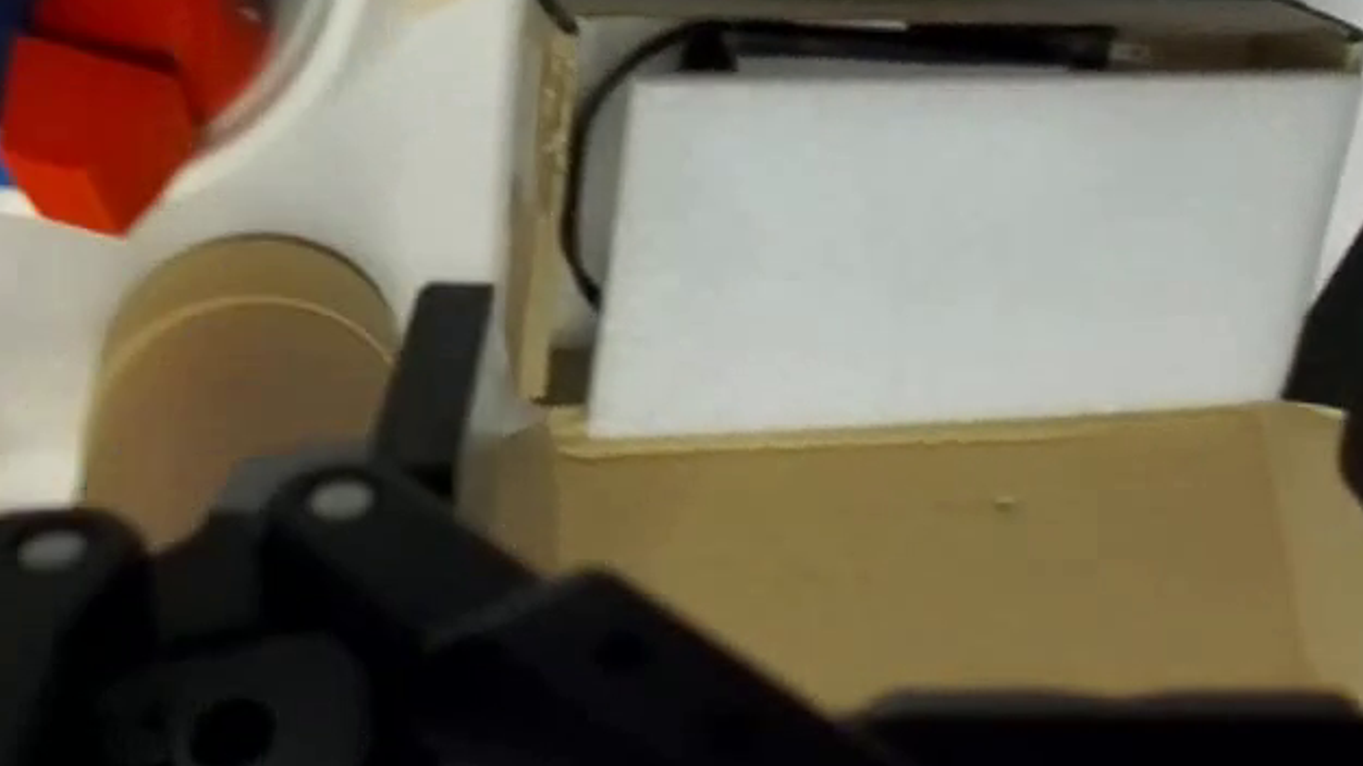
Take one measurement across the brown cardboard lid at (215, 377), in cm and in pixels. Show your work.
Real size: about 9.7 cm
Endpoints: (86, 449), (376, 289)
Size in the image = sqrt((376 - 86)^2 + (449 - 289)^2) = 331 px
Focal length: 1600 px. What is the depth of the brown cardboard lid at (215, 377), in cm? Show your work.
Distance = focal length * real size / size in the image = 1600 * 9.7 / 331 = 46.9 cm
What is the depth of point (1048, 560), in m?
0.52
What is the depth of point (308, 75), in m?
0.42
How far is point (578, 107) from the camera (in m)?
0.45
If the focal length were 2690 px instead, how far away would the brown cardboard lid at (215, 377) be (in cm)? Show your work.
Distance = focal length * real size / size in the image = 2690 * 9.7 / 331 = 78.8 cm
